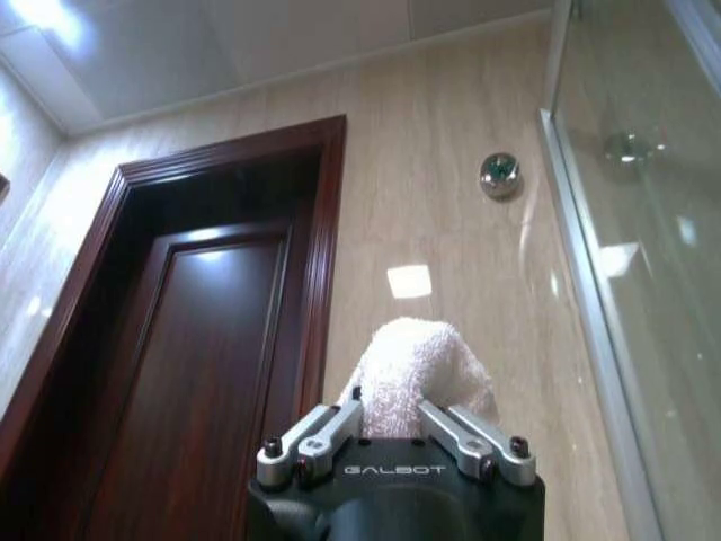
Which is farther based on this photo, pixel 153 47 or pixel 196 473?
pixel 153 47

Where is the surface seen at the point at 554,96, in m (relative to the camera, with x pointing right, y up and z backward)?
(0.437, 0.310, -0.830)

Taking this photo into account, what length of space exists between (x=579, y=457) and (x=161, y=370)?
0.97 meters

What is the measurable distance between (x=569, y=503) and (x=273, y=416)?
23.46 inches

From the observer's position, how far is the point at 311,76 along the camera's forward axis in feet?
3.93

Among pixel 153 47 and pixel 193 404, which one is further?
pixel 153 47

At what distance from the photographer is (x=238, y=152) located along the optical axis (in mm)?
1087

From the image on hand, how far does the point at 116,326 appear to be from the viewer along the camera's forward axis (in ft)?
3.51

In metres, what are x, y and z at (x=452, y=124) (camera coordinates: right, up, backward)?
(0.234, 0.302, -0.963)

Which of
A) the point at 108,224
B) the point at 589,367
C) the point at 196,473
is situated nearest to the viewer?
the point at 589,367

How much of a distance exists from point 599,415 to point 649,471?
0.271 ft

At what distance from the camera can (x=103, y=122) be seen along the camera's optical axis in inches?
54.44

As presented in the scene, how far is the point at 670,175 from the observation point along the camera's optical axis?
0.48 metres

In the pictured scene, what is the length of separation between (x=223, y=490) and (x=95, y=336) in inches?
21.53

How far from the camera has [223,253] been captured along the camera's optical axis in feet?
3.61

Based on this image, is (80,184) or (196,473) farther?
(80,184)

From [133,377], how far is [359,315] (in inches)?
26.16

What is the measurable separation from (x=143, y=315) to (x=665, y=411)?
1218 millimetres

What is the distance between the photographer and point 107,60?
123.2cm

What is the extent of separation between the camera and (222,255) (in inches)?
43.12

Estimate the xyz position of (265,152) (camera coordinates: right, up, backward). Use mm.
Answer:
(-285, 271, -1059)

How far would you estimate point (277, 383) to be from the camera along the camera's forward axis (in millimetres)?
871

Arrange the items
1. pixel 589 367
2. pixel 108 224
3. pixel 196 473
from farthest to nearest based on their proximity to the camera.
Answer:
pixel 108 224
pixel 196 473
pixel 589 367
